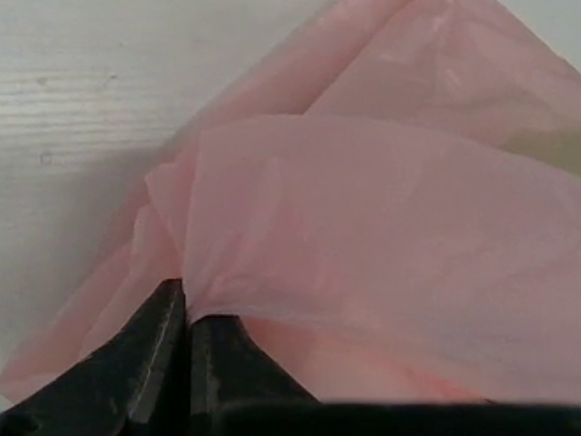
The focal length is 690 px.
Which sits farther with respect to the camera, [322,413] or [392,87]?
[392,87]

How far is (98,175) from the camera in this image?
0.862 feet

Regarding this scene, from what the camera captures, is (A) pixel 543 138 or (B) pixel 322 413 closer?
(B) pixel 322 413

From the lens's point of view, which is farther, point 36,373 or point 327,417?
point 36,373

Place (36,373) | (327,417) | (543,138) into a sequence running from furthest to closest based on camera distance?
(543,138) > (36,373) > (327,417)

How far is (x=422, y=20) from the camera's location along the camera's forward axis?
28.9 cm

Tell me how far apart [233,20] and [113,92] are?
0.193 feet

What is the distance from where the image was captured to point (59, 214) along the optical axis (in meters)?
0.257

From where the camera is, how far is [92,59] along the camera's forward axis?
25.9cm

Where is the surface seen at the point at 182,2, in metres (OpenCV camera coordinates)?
(-0.043, -0.086, 0.273)

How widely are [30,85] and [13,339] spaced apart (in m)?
0.096

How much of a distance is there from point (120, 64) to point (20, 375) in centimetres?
12.4

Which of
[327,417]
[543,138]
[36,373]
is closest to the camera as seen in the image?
[327,417]

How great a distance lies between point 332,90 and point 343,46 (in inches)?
1.02

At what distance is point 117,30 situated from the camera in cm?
26.3

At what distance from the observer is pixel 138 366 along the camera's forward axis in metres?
0.094

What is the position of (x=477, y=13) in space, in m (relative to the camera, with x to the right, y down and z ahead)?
(0.078, -0.086, 0.297)

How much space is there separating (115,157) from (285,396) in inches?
7.78

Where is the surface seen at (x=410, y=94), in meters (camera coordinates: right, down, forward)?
(0.046, -0.049, 0.277)

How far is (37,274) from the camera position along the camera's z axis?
255mm

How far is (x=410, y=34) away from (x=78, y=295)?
168 millimetres

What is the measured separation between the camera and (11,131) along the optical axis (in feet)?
0.816

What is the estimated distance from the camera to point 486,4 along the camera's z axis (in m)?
0.303
